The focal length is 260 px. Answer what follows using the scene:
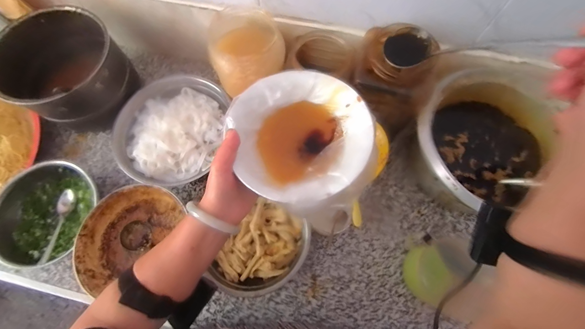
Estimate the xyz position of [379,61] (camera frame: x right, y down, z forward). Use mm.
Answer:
(142, -169, 428)

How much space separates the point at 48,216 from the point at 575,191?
0.832 meters

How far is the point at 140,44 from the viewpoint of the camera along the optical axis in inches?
27.69

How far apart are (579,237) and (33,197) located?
85.2 centimetres

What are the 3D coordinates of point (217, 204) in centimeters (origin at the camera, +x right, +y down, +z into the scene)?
(-9.2, 4.8, 31.9)

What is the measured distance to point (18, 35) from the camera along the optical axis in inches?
21.92

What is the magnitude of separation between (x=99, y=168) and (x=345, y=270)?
1.927 feet

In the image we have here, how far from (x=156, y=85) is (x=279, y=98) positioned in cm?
37.6

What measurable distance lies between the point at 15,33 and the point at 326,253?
79.9 cm

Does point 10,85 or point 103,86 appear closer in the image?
point 103,86

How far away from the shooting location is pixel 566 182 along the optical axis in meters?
0.221

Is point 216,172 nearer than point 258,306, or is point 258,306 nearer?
point 216,172

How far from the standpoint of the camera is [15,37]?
55.6 centimetres

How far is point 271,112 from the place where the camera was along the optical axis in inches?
15.04

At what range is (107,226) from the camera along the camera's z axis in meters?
0.510

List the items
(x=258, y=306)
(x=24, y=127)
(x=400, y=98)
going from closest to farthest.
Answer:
(x=400, y=98) < (x=258, y=306) < (x=24, y=127)

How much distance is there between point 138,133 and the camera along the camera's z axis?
22.79 inches

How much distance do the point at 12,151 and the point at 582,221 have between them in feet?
3.057

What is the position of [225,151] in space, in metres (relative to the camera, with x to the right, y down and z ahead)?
(-0.082, -0.016, 0.319)

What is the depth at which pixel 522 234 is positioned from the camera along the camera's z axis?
254mm

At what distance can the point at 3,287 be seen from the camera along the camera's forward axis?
1.247 m

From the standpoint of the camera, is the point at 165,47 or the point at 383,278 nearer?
the point at 383,278

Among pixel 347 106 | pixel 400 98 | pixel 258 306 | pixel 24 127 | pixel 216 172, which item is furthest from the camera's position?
pixel 24 127
